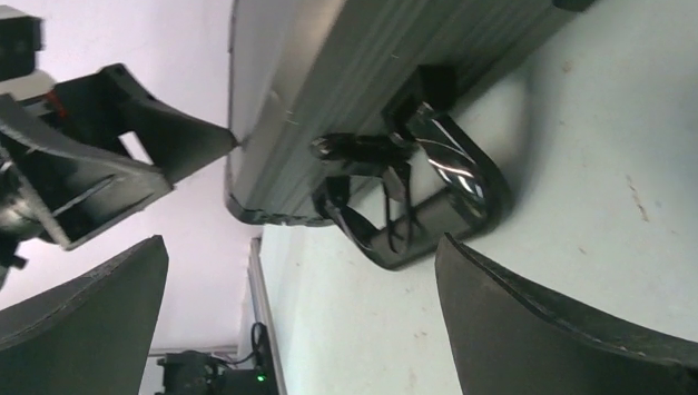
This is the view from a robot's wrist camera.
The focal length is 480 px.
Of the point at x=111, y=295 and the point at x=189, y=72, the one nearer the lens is the point at x=111, y=295.
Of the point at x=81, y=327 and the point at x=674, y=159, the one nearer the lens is the point at x=81, y=327.
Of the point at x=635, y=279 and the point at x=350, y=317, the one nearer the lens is the point at x=635, y=279.
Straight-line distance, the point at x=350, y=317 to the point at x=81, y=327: 31 centimetres.
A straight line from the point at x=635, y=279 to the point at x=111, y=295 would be 15 centimetres long.
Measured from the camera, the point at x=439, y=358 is 26 centimetres away.
